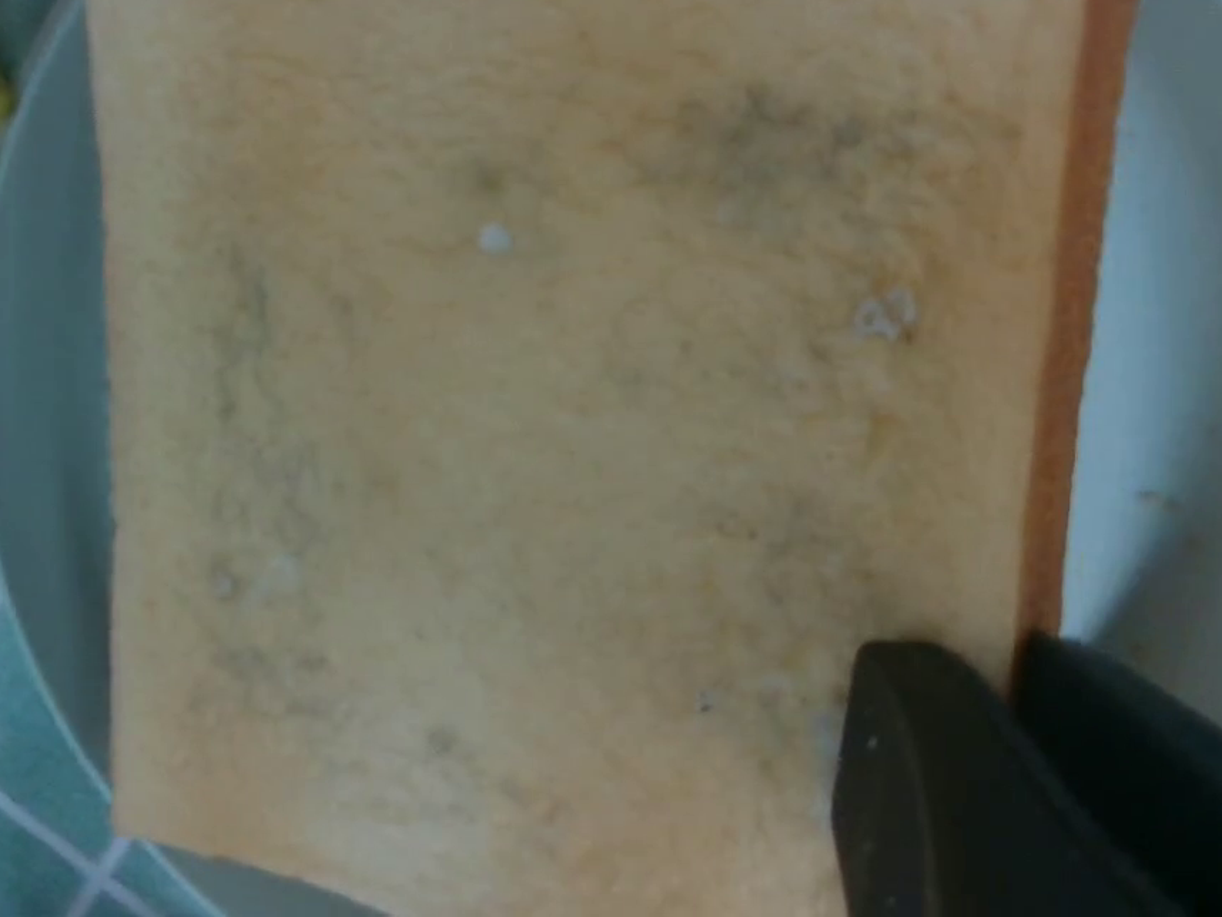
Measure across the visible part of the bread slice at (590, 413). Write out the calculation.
Physical size ≈ 10.1 cm
Edge pixels: (112, 430), (1080, 396)
Apparent size = √((1080 - 112)² + (430 - 396)²) = 969 px
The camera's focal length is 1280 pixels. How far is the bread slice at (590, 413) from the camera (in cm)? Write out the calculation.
Depth = focal length × physical size / apparent size = 1280 × 10.1 / 969 = 13.3 cm
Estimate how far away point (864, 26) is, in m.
0.114
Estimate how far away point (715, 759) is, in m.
0.125
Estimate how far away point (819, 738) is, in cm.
12.1
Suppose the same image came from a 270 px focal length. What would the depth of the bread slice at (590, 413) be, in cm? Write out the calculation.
Depth = focal length × physical size / apparent size = 270 × 10.1 / 969 = 2.8 cm
